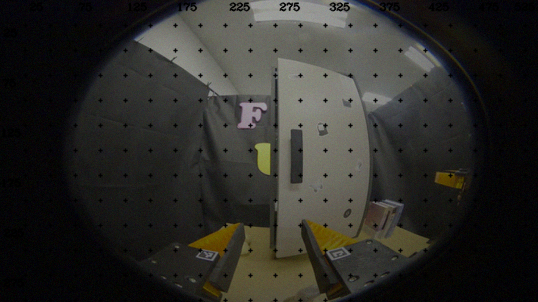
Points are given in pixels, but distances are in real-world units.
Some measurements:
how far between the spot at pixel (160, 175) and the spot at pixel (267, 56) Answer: 252.7 centimeters
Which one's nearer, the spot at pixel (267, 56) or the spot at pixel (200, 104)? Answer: The spot at pixel (200, 104)
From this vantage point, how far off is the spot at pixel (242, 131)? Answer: 125.0 centimeters
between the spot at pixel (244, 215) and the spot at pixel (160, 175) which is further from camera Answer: The spot at pixel (244, 215)
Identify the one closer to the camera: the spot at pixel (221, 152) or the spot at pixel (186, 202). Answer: The spot at pixel (186, 202)
